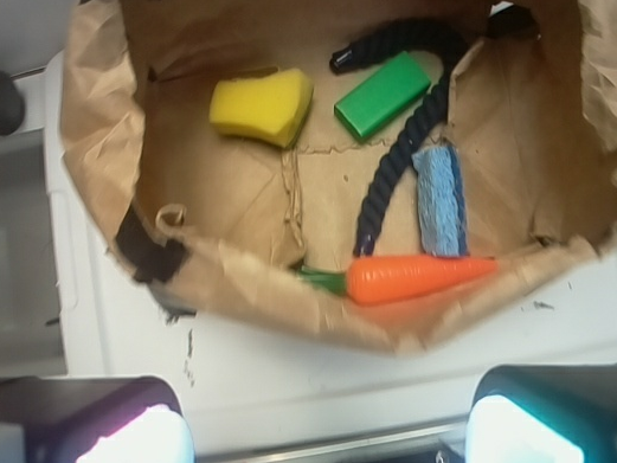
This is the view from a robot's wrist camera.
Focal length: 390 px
If this photo were mirrored top-to-bottom, would the yellow curved sponge seen at column 263, row 105 appear on the right or left of the orange plastic carrot?
left
If a laser dot intended for the orange plastic carrot fell on the yellow curved sponge seen at column 263, row 105, would the dot be off to the right or left of where it should be?
left
